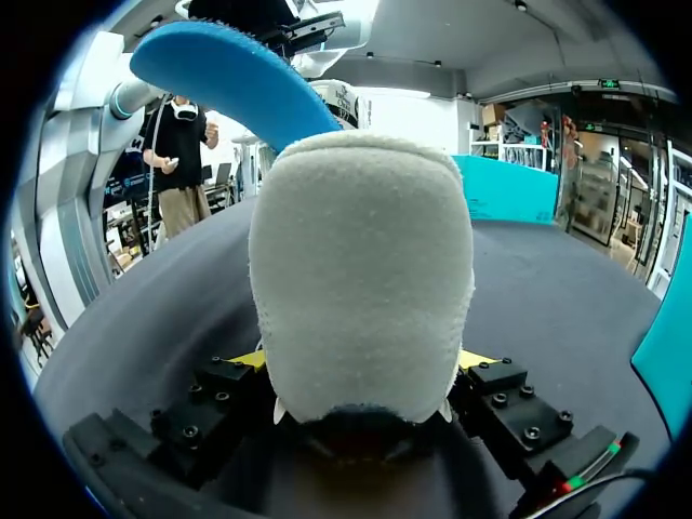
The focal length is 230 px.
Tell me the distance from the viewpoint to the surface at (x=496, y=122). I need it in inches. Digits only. 130.9
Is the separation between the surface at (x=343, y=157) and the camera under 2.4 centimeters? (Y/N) N
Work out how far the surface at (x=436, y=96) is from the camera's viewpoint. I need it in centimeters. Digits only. 380.5
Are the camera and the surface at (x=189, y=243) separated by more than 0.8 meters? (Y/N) N
